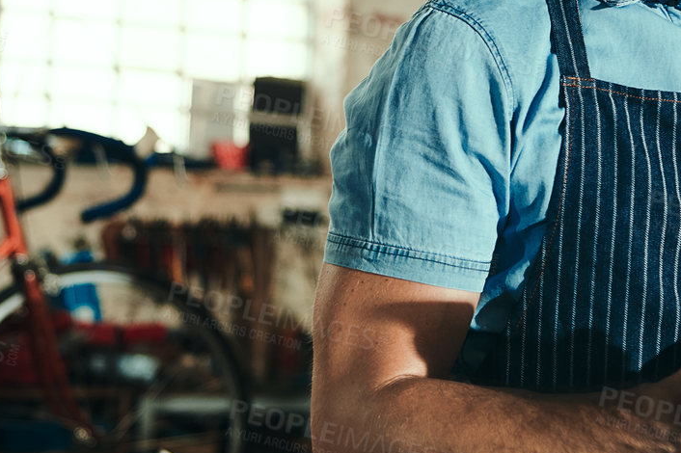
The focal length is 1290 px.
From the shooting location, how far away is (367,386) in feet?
3.36

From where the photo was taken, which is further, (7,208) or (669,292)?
(7,208)

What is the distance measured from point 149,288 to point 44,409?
0.67m

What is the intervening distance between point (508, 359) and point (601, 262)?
12 cm

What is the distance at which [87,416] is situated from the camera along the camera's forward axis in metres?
3.49

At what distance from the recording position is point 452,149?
41.7 inches

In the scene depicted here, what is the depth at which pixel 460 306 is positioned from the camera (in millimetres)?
1061

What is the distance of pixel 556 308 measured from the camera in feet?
3.71

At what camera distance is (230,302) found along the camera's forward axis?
4628mm

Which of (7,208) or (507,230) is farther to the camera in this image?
(7,208)

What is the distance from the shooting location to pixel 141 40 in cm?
502

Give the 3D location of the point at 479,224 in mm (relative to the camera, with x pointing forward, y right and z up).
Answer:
(1064, 115, 2)

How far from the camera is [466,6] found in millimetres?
1128

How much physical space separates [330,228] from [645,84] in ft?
1.16

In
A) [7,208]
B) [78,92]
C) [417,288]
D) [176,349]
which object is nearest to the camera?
[417,288]

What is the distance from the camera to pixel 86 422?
137 inches

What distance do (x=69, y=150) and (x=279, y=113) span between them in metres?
0.86

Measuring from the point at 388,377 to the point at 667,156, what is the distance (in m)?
0.36

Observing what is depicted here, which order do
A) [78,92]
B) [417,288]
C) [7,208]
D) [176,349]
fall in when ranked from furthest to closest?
[78,92] > [176,349] > [7,208] > [417,288]

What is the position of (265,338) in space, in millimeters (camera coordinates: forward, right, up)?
(4721, -272, -406)

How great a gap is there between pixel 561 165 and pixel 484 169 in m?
0.08

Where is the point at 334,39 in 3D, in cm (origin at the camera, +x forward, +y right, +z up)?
(512, -3, 75)
